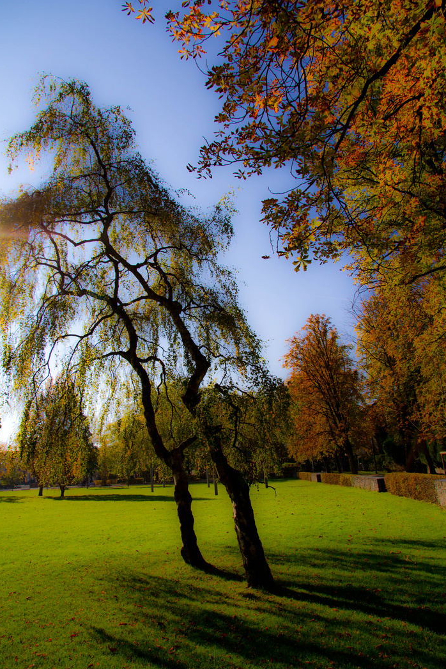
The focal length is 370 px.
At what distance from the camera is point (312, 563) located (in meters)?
9.60

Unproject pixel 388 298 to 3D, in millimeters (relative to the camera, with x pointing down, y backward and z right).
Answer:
(-948, -9774, 4372)

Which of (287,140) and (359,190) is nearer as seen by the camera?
(287,140)

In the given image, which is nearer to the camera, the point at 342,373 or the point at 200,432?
the point at 200,432

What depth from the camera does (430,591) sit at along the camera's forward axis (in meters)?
7.15

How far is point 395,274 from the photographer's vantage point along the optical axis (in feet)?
25.4

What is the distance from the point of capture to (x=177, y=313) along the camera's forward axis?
9.95 meters

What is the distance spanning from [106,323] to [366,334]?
18532 mm

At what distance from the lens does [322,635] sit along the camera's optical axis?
5.68m

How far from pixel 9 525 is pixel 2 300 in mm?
16829

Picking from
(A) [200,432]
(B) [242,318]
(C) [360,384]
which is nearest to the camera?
(A) [200,432]

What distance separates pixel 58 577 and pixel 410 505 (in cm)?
1491

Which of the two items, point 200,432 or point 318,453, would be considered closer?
point 200,432

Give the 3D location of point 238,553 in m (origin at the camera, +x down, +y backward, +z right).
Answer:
(6.74, -11.35, 0.46)

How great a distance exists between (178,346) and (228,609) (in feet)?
19.3

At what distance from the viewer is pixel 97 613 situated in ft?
23.1

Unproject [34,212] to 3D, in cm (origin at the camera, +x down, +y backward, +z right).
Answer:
(-270, -820, -417)

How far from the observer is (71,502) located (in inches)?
1235

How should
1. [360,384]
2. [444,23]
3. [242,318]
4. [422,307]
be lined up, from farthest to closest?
[360,384], [422,307], [242,318], [444,23]

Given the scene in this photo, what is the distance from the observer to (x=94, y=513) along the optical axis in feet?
77.3

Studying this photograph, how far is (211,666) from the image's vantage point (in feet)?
16.4

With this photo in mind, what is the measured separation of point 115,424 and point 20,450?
7.97ft

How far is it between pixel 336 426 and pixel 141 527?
1865 cm
